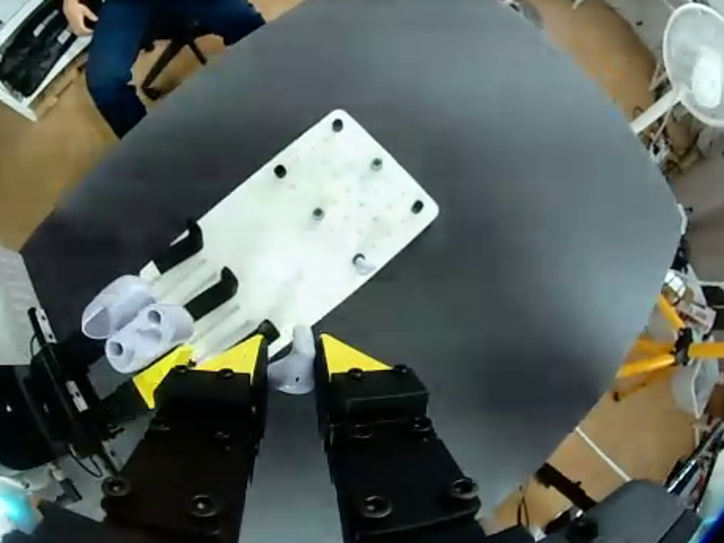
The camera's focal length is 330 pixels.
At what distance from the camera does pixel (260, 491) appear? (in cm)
30.8 cm
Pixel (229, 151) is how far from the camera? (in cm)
33.3 cm
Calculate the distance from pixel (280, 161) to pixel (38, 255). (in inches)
15.2 in
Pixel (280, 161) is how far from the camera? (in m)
0.329 m
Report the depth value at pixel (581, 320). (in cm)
34.4 cm
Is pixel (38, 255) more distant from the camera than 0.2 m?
yep
